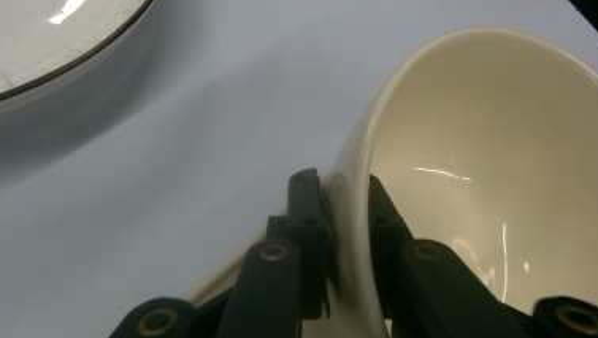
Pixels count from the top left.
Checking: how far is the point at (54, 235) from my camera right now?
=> 10.6 cm
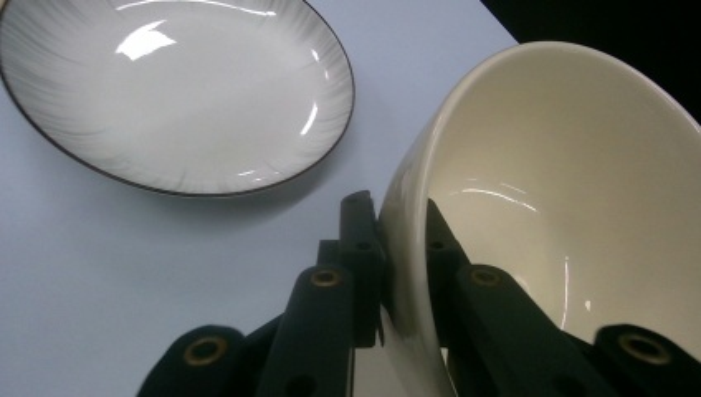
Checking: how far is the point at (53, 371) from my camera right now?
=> 14.7 cm
